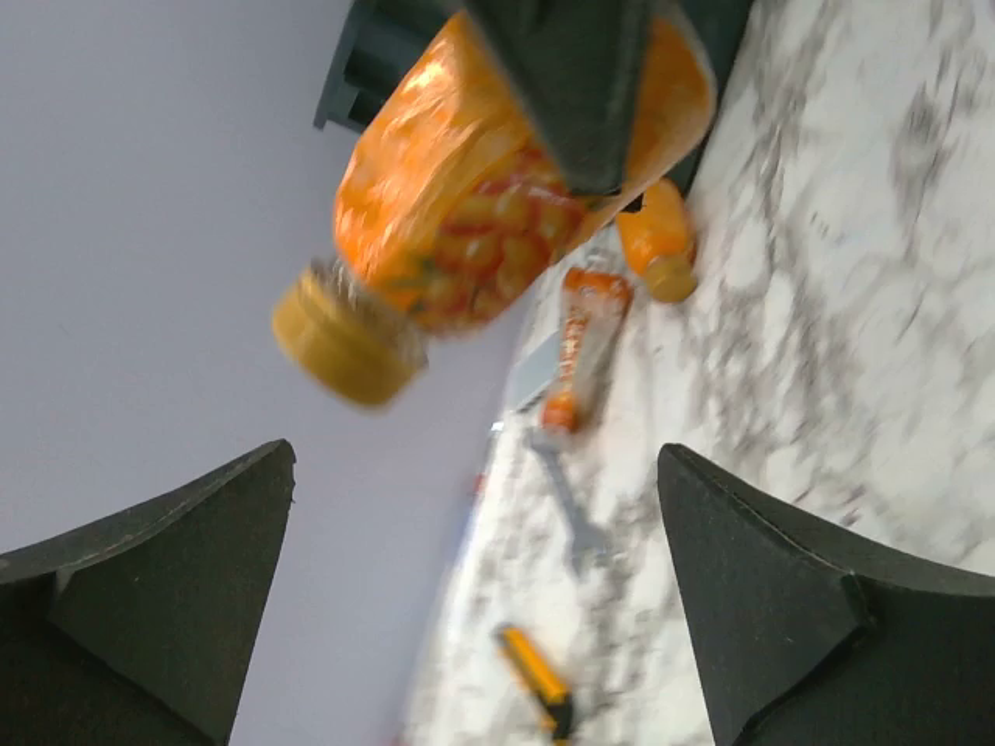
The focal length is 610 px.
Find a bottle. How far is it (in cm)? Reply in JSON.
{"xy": [658, 237], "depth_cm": 53.0}
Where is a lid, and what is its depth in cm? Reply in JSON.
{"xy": [322, 333], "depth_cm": 14.4}
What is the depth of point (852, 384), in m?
0.366
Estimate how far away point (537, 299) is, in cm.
80.5
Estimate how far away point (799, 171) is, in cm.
47.8
